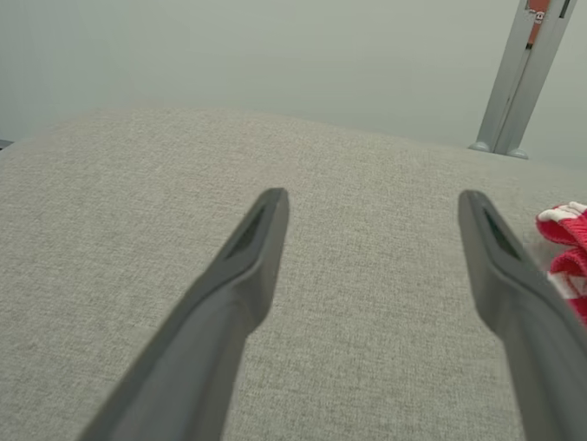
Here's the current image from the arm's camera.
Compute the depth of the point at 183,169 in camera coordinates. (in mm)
343

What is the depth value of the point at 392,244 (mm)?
274

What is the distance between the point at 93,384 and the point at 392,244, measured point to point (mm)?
176

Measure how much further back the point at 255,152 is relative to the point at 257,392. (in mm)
167

